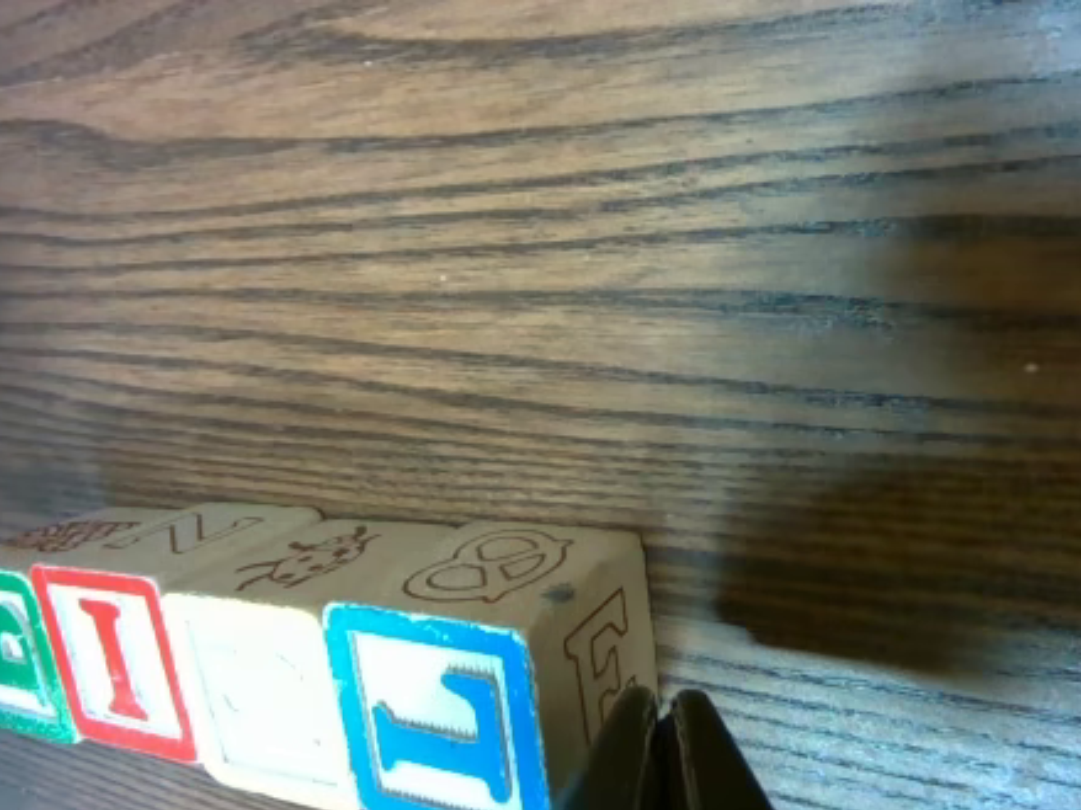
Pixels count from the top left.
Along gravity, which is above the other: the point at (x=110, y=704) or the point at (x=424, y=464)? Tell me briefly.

The point at (x=110, y=704) is higher.

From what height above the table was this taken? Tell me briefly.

It's 3.7 inches up.

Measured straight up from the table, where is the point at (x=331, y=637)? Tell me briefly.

It's 1.2 inches up.

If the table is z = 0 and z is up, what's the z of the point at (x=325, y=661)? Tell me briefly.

It's 1.2 inches up.

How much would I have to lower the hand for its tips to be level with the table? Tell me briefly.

The tips are 0.8 inches up.

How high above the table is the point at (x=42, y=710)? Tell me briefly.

It's 1.2 inches up.

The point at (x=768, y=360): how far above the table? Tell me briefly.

Its height is 0.0 inches.

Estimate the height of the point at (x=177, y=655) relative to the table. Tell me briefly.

Its height is 1.2 inches.

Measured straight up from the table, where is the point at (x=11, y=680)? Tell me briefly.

Its height is 1.2 inches.

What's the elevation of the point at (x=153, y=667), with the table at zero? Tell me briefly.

It's 1.2 inches up.

